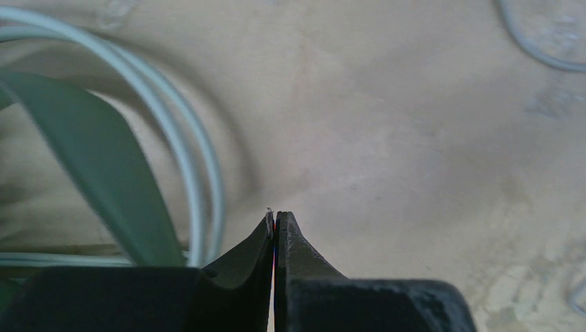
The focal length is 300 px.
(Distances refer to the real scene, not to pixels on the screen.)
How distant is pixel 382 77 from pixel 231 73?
8.3 cm

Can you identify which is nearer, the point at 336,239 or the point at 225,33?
the point at 225,33

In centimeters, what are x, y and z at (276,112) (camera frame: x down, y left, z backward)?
(-3.1, 1.2, -16.6)

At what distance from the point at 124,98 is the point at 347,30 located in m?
0.124

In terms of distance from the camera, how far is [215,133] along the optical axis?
166 mm

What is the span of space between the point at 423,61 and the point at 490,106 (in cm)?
5.2

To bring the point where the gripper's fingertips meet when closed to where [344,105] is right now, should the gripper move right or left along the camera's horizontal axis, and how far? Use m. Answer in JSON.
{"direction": "right", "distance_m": 0.034}

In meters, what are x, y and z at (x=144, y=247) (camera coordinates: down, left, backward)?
(0.033, 0.065, -0.125)

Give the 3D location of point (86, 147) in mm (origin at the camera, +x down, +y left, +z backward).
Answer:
(-9, 85, -118)

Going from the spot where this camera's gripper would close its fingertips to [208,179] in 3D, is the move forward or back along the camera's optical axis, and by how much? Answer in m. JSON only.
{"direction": "forward", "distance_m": 0.026}

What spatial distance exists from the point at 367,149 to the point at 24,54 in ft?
0.608

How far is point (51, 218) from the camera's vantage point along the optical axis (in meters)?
0.173

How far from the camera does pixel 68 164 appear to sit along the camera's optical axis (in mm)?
112

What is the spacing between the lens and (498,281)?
218mm

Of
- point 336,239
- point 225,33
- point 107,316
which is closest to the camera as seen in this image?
point 107,316

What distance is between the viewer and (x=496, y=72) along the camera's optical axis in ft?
0.555

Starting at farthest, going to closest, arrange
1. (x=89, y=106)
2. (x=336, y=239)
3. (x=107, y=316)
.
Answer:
(x=336, y=239)
(x=89, y=106)
(x=107, y=316)

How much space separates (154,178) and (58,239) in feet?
0.302

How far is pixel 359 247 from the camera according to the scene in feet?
0.650

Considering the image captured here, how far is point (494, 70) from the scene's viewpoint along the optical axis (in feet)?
0.554

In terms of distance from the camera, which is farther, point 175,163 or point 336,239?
point 336,239

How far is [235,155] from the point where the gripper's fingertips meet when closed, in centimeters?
4.9

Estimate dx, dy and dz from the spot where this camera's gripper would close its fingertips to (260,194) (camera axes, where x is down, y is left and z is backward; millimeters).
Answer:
(-9, 15, -32)

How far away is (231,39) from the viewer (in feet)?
0.498

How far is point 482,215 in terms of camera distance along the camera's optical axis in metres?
0.199

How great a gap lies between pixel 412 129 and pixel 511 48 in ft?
0.230

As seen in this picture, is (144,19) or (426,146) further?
(426,146)
